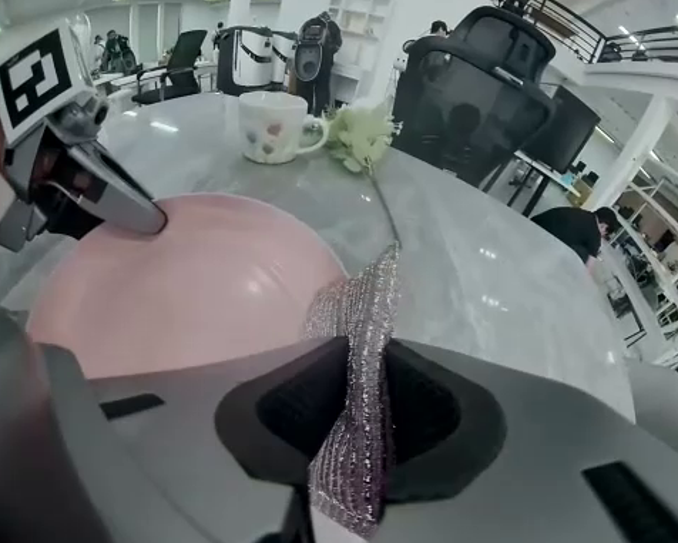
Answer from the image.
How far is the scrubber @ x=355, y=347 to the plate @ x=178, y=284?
15.3 cm
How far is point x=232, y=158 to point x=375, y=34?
353.4 cm
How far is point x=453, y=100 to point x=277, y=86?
346.8 cm
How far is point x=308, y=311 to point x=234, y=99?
66.0 cm
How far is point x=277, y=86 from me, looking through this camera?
260.2 cm
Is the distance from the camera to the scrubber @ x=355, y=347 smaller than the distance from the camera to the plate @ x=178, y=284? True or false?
true
